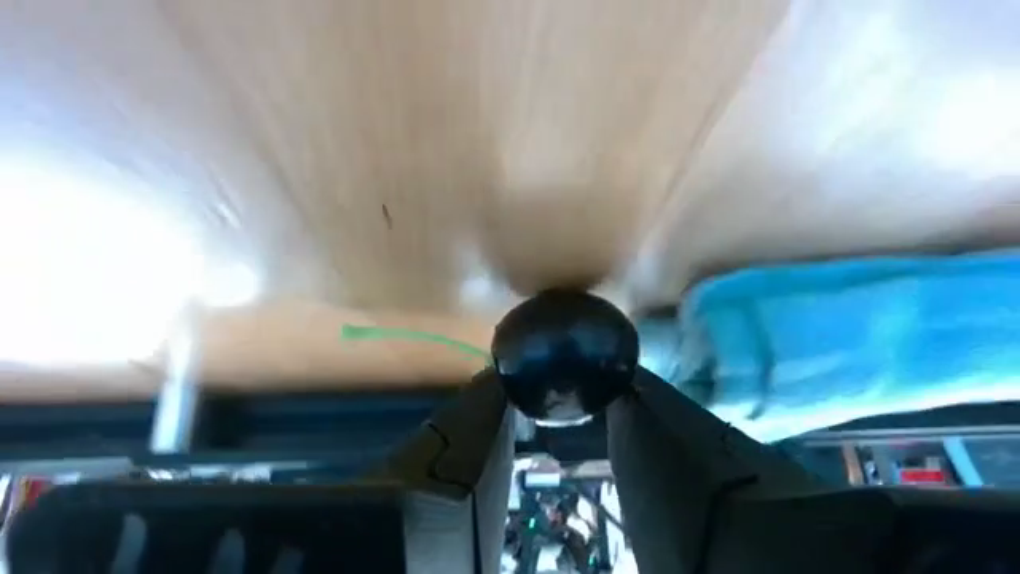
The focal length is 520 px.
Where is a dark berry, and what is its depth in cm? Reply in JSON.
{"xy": [566, 349], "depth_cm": 9.0}
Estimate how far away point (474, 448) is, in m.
0.066
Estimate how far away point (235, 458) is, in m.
0.167
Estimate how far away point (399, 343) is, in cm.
12.9
